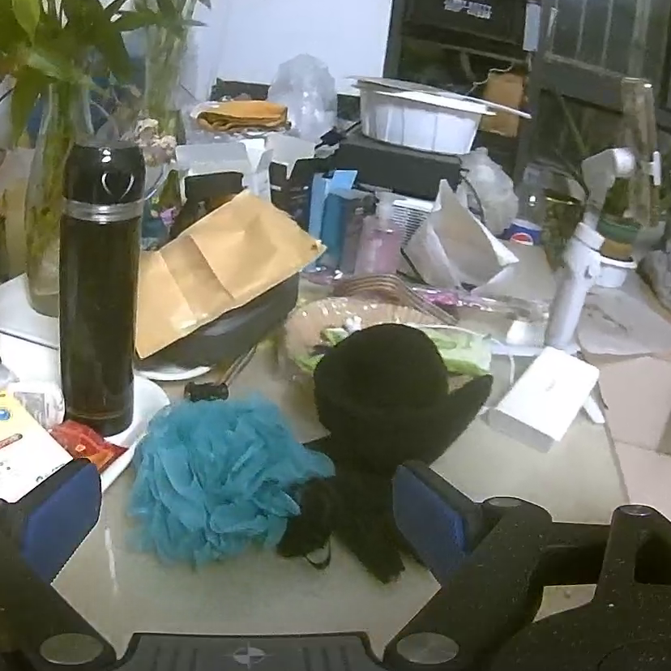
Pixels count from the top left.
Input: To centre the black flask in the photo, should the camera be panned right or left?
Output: Left
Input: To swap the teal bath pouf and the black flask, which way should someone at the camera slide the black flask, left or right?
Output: Right
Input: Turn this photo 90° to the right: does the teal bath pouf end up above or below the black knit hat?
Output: Above
